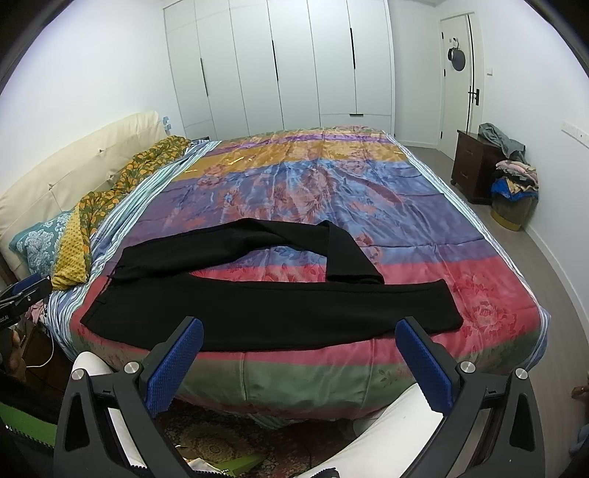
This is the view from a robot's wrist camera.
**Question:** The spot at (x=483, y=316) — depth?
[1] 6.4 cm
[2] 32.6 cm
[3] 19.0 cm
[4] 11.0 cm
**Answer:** 2

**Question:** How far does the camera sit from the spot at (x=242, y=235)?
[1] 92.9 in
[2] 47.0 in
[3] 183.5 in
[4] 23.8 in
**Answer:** 4

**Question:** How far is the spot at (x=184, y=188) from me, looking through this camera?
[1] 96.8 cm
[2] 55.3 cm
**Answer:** 1

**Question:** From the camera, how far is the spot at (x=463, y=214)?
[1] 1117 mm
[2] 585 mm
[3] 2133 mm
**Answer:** 2

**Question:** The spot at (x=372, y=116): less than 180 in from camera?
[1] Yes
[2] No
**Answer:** 1

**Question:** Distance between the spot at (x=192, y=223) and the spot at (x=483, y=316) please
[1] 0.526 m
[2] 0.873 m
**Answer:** 2

